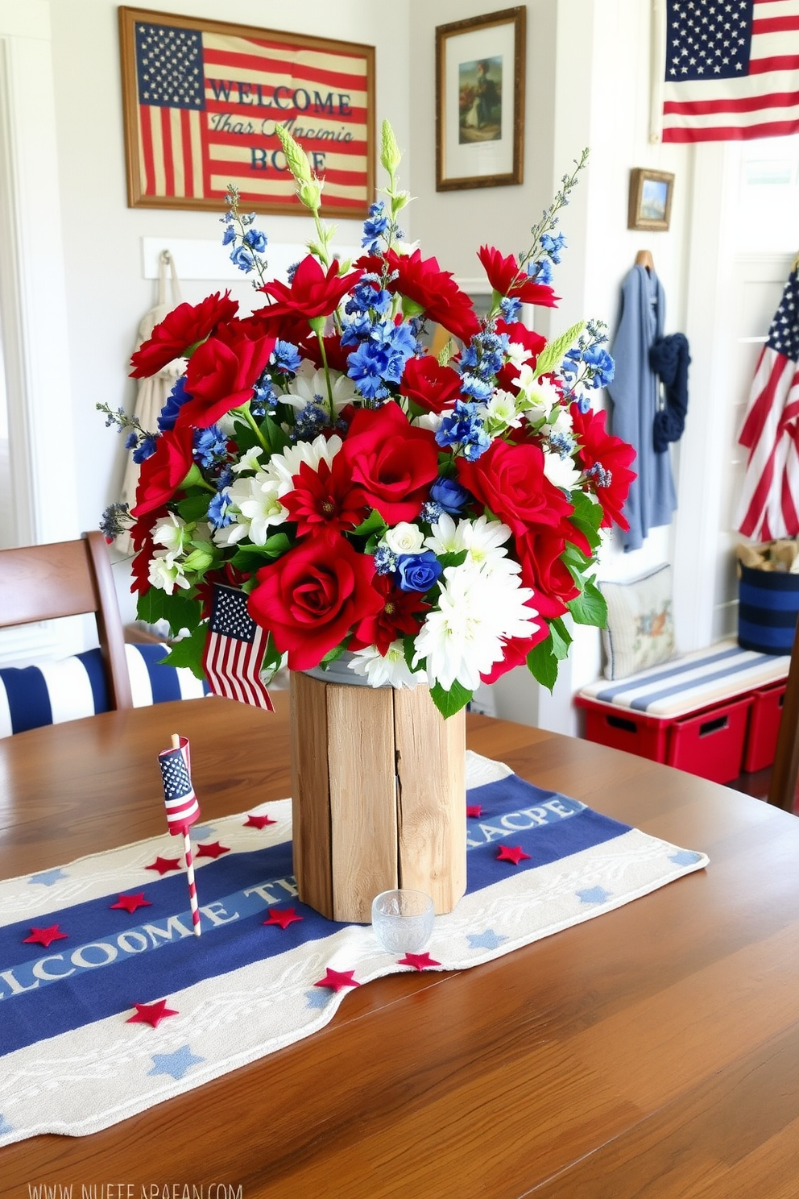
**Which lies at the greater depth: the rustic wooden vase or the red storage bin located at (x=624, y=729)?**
the red storage bin

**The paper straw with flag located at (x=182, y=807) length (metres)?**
0.22m

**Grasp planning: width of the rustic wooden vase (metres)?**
0.19m

